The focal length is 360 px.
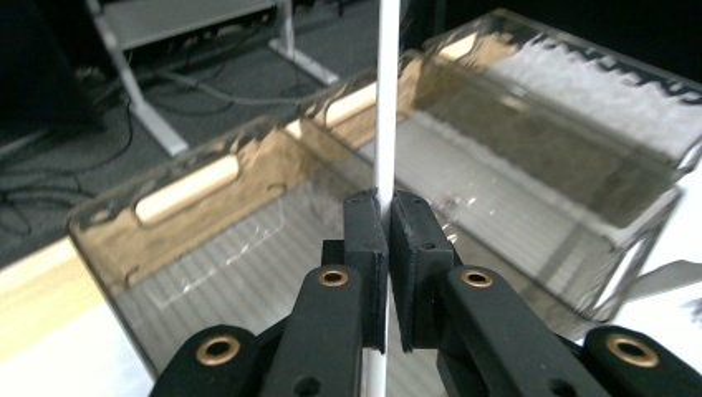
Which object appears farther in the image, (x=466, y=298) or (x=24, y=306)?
(x=24, y=306)

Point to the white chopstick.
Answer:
[384,100]

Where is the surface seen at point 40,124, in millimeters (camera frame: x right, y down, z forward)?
(-993, -237, 1139)

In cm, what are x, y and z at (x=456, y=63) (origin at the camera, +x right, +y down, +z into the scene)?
(10.6, -13.8, 36.4)

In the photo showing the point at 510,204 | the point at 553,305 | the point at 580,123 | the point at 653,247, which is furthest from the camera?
the point at 580,123

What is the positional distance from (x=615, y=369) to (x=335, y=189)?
8.81 inches

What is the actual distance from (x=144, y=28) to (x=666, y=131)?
162.0 centimetres

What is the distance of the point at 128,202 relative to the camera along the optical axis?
243 mm

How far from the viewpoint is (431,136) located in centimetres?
39.7

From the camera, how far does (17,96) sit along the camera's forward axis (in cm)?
105.2

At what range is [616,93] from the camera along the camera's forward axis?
401 mm

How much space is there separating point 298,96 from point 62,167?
0.931m

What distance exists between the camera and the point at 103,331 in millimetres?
251

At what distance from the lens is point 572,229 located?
0.322 meters

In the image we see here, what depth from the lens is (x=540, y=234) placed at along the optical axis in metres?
0.318

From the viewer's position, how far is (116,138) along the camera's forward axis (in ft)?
4.566

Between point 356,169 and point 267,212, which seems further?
point 267,212

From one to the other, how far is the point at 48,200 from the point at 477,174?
1.419 meters
